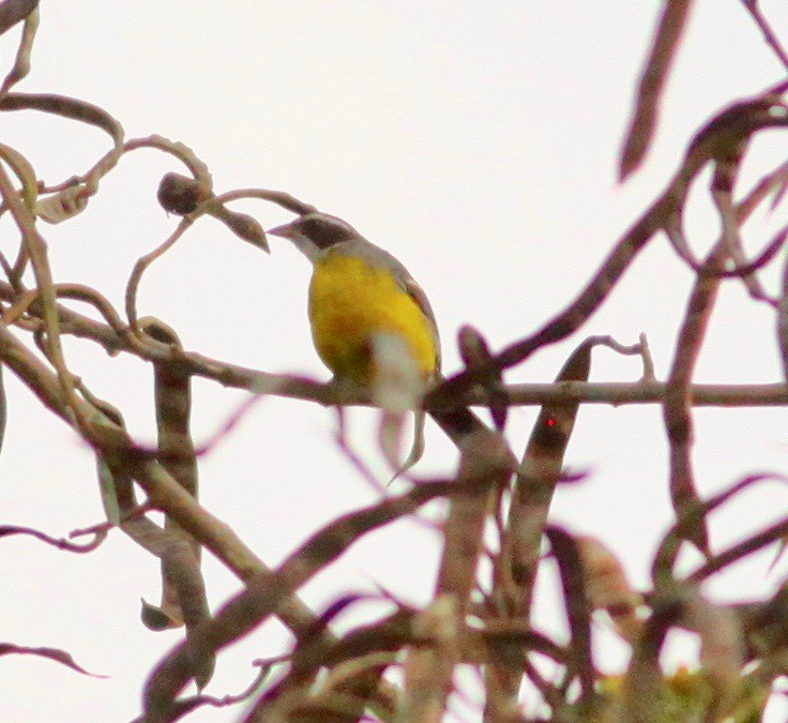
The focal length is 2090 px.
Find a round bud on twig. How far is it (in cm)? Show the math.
Location: (181, 193)
Endpoints: (156, 193), (210, 195)
Size in the image = √((210 - 156)² + (195 - 193)²) = 54 px
Actual size ≈ 2.1 cm
Depth = focal length · actual size / size in the image = 2090 · 2.1 / 54 = 81.3 cm
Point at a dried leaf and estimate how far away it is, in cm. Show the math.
Location: (610, 586)
Endpoints: (585, 537), (636, 638)
Size in the image = √((636 - 585)² + (638 - 537)²) = 113 px
Actual size ≈ 3.5 cm
Depth = focal length · actual size / size in the image = 2090 · 3.5 / 113 = 64.7 cm
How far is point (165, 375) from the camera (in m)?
0.784
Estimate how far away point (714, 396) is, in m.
0.764
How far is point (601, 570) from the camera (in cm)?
64.1
